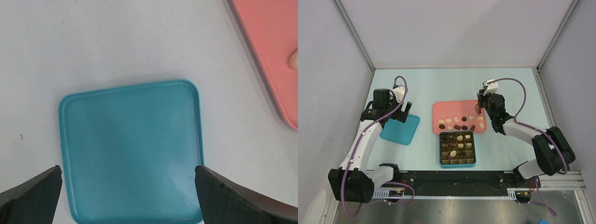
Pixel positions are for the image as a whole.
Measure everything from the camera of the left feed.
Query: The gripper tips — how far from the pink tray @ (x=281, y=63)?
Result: 238 mm
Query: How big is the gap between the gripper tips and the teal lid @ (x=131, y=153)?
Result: 158 mm
